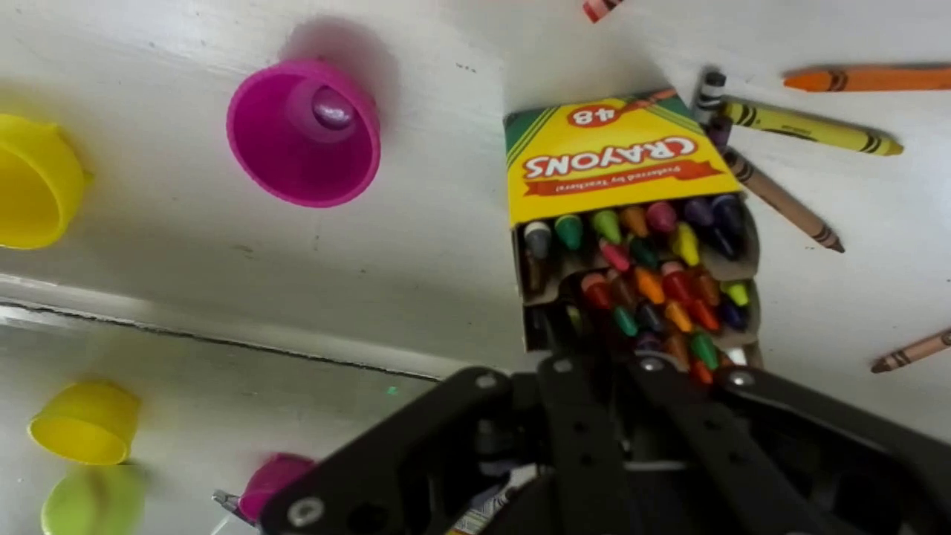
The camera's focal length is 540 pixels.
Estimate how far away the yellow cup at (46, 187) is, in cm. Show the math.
Real size ≈ 5.5 cm
Edge pixels: (46, 122), (46, 246)
Size in pixels = 246 − 122 = 124 px
Distance from the camera = focal length × real size ÷ size in pixels = 540 × 5.5 ÷ 124 = 24.0 cm
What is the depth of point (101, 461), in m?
0.358
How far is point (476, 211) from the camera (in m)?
0.274
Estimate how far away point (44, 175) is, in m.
0.224
